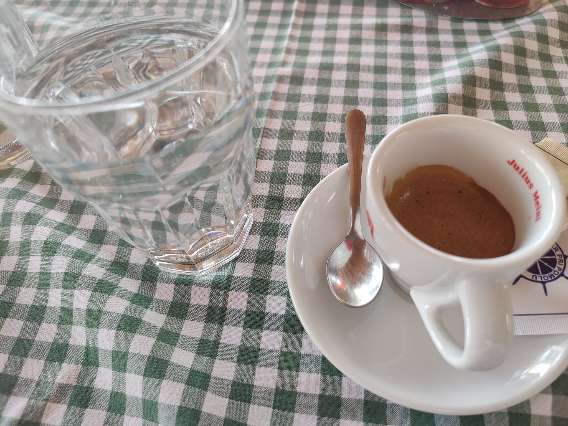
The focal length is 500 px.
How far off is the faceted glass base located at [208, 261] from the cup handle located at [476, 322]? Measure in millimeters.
118 mm
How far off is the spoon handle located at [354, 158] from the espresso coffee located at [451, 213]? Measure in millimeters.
49 mm
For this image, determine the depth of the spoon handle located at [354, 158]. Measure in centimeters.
22.8 cm
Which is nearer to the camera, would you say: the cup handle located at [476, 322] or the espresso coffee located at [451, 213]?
The cup handle
